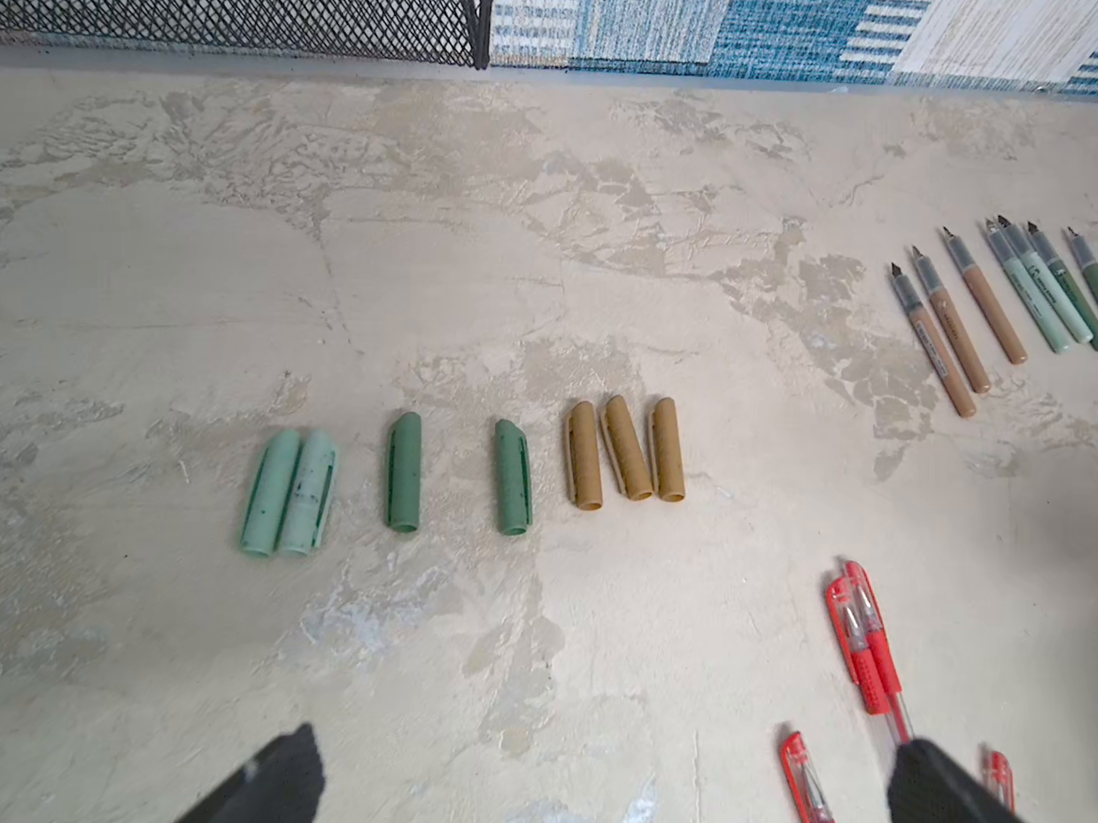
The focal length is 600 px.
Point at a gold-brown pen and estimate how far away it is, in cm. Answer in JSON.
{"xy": [934, 290], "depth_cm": 45.8}
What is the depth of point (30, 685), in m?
0.238
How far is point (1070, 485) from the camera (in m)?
0.415
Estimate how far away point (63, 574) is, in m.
0.256
